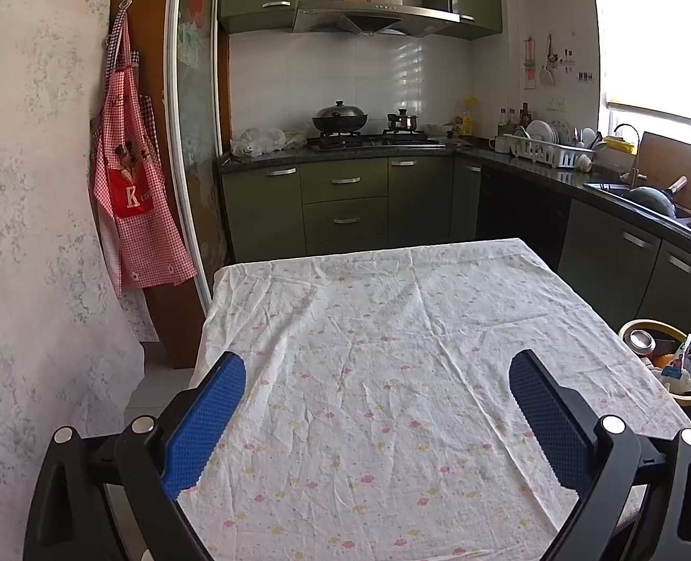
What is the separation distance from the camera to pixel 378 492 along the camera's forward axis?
0.240 m

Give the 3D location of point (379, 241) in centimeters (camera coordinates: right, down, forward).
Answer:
(19.3, -21.9, 183.8)

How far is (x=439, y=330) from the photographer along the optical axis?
432 millimetres

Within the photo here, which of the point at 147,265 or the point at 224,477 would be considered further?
the point at 147,265

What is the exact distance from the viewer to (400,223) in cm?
180.5

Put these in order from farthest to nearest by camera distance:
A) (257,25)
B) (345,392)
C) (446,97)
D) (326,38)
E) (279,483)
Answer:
(446,97) → (326,38) → (257,25) → (345,392) → (279,483)

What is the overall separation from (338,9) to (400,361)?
173.4 centimetres

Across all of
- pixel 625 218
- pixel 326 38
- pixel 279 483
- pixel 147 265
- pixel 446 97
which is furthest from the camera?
pixel 446 97

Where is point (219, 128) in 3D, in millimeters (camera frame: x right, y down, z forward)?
(-696, -801, 1530)

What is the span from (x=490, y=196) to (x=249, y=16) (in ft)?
5.279

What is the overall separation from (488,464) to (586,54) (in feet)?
6.234

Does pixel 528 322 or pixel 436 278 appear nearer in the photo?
pixel 528 322

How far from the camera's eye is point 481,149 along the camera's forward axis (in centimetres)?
163.3

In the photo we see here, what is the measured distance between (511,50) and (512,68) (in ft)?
0.425

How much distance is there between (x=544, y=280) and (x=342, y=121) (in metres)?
1.462

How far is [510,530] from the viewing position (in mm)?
185

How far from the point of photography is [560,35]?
1129 millimetres

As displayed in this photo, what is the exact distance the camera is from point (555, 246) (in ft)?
3.477

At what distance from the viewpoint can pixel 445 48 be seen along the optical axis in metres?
1.819

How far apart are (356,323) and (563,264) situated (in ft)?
3.247

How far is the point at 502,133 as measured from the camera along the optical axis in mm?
1640

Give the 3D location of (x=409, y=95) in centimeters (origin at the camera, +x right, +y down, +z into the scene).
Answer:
(41.7, -126.6, 194.4)

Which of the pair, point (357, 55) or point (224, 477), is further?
point (357, 55)
